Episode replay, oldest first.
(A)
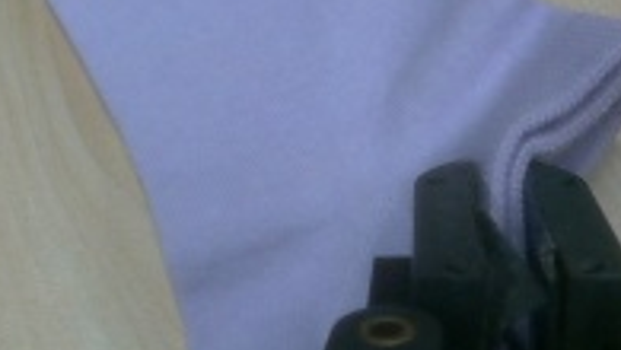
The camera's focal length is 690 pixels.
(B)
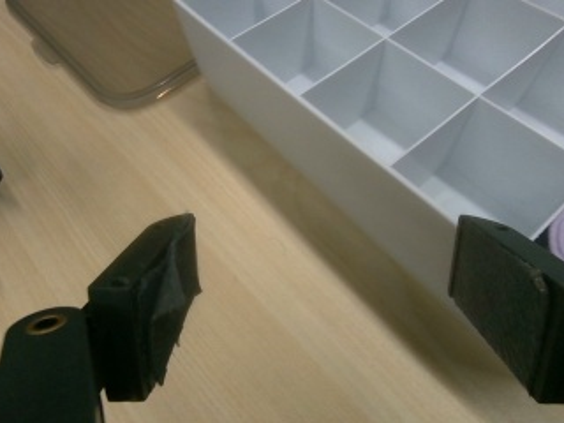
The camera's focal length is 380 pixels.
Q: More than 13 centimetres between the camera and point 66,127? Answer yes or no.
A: yes
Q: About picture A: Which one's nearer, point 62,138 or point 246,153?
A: point 246,153
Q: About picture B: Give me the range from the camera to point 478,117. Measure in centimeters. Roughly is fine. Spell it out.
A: nineteen centimetres
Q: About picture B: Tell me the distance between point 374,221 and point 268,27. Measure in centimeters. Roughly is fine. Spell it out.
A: fourteen centimetres
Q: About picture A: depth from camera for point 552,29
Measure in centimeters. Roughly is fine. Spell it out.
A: twelve centimetres
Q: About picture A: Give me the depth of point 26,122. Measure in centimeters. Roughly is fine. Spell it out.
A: sixteen centimetres
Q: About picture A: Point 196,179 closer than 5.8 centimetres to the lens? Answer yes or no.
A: no
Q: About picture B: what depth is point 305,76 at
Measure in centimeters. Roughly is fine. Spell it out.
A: twenty-eight centimetres
